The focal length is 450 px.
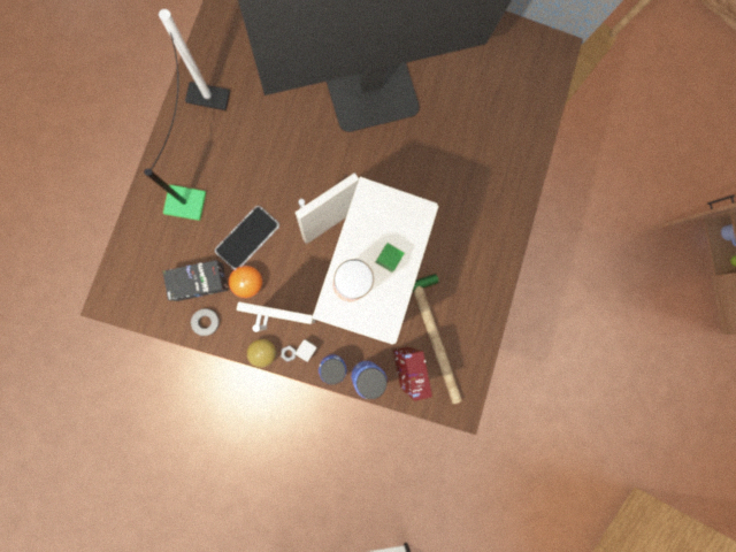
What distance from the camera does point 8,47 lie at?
1.974m

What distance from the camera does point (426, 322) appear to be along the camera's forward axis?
1.113m

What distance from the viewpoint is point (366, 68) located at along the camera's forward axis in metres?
1.033

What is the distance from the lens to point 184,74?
113.9 centimetres

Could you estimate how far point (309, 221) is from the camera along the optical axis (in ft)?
3.006

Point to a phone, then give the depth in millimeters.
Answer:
(246, 237), 1104 millimeters

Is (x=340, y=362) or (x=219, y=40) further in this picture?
(x=219, y=40)

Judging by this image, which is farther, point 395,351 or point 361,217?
point 395,351

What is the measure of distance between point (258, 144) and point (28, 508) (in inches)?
71.01

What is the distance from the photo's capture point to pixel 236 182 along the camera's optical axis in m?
1.124

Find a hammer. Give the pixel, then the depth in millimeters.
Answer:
(435, 334), 1107 millimeters

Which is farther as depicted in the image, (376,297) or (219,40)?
(219,40)

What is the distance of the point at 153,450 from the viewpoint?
1.866 metres

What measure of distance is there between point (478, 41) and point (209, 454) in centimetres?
180.7

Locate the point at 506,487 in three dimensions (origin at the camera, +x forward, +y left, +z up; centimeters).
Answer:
(198.6, -61.6, -93.8)

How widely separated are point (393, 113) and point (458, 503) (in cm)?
166.0

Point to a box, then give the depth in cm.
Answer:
(194, 281), 102.5 cm

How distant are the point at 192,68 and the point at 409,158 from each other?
552 millimetres

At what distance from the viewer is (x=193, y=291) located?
3.353 ft

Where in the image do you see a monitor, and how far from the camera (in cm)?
(361, 46), 94.2 cm

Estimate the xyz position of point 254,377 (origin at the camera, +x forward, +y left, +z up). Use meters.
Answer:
(1.933, 0.490, -0.440)
